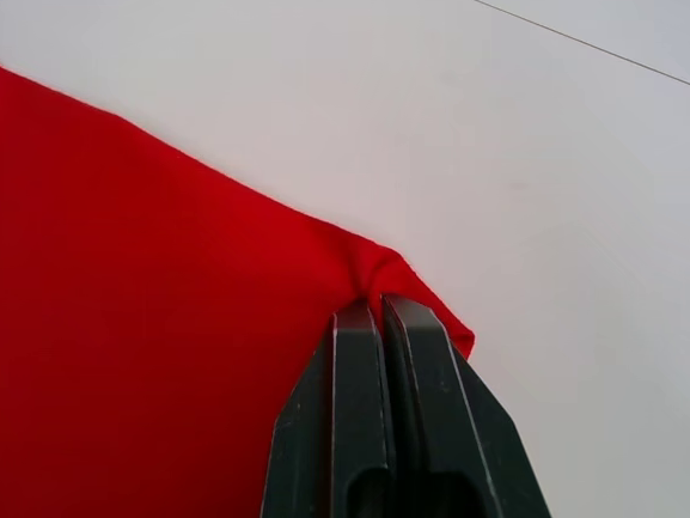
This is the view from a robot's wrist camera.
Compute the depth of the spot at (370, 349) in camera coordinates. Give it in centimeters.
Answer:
7.0
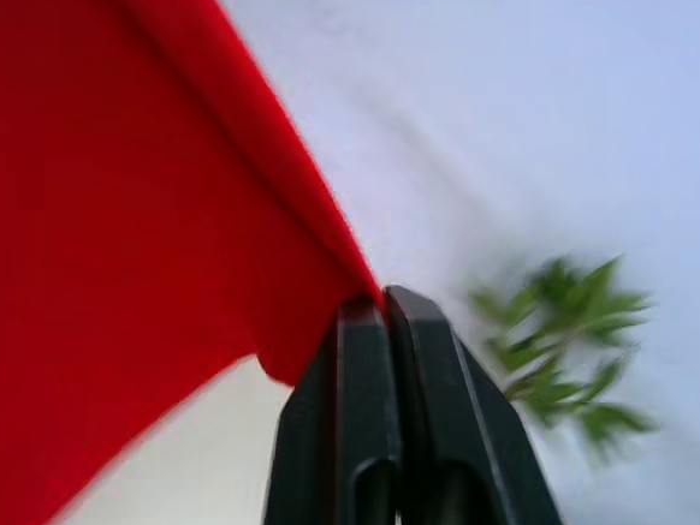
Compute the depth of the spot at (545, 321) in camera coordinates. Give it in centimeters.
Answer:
49.4
